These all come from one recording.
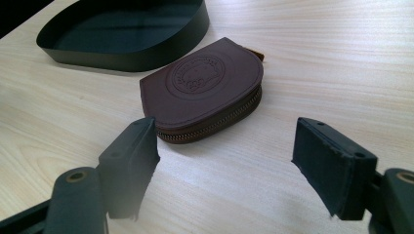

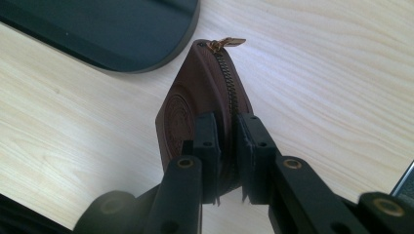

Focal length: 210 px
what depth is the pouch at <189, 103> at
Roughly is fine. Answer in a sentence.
Relative to the camera, the pouch at <189, 103> sits at a depth of 148 mm.
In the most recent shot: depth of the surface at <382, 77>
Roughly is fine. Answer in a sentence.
From the lens, the surface at <382, 77> is about 227 mm away.
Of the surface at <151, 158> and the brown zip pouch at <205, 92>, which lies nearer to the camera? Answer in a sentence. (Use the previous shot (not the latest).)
Comparing the surface at <151, 158> with the brown zip pouch at <205, 92>, the nearer to the camera is the surface at <151, 158>.
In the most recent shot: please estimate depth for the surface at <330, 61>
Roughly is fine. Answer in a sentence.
In camera coordinates, the surface at <330, 61> has a depth of 228 mm.
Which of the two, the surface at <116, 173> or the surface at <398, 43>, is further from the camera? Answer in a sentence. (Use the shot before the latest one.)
Of the surface at <116, 173> and the surface at <398, 43>, the one farther from the camera is the surface at <398, 43>.
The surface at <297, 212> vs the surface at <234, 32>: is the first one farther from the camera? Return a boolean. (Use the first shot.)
False
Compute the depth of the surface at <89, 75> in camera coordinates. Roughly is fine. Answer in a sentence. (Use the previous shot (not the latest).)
The z-distance from the camera to the surface at <89, 75> is 282 mm.
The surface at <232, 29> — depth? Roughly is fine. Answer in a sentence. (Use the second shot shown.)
The distance from the camera to the surface at <232, 29> is 227 mm.
